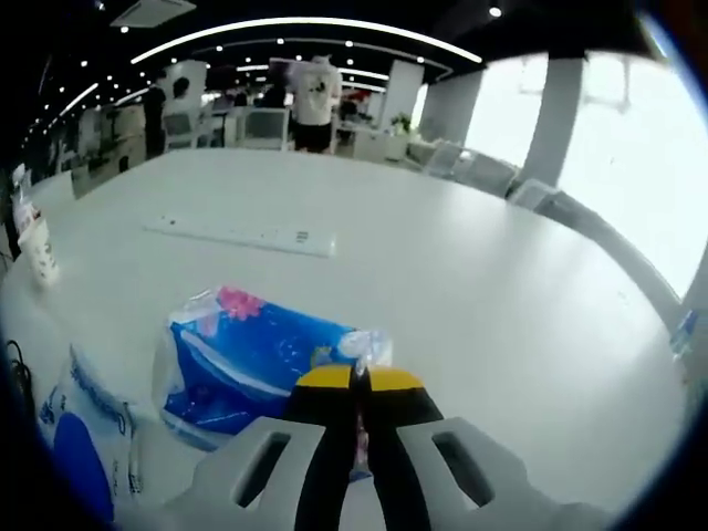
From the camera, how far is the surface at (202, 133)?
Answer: 78.2 in
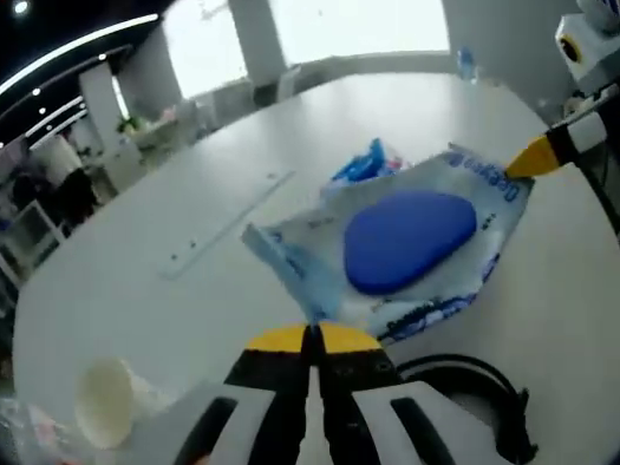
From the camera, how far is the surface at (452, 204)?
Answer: 6.5 in
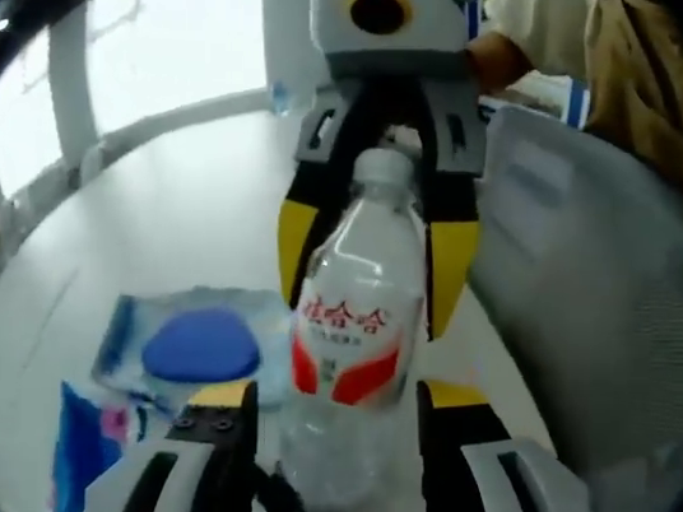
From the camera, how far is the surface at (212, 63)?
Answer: 61.9 in
